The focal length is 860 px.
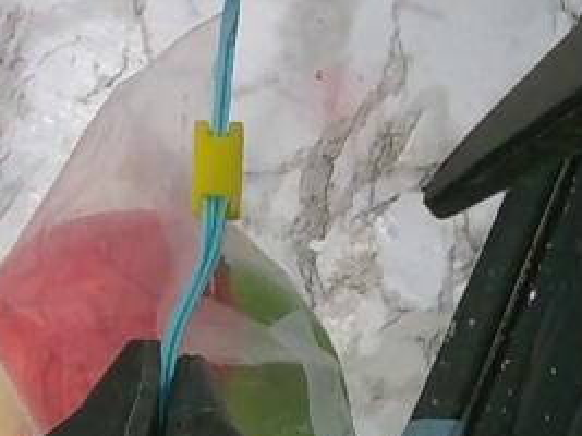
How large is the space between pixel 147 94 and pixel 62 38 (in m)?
0.050

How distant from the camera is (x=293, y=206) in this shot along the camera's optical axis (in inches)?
15.59

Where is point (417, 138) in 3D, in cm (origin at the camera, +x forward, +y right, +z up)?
(42.0, 5.9, 3.7)

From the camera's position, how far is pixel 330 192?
0.402m

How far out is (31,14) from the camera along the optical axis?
1.255 ft

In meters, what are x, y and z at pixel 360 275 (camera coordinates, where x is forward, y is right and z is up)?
(0.398, 0.031, -0.027)

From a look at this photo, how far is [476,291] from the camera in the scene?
1.360 ft

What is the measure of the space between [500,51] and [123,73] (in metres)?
0.188

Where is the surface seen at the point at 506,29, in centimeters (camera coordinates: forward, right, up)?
(44.5, 10.6, 9.3)

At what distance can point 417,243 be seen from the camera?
16.08 inches

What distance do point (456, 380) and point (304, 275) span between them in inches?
3.47

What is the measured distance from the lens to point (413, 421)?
39.8 cm

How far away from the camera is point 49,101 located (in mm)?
376

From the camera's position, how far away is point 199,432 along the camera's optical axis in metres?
0.101

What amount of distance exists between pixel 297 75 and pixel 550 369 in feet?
0.601

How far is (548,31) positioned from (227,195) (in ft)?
1.160

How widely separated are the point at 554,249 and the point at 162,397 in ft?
1.122

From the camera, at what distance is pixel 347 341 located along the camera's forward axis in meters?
0.389
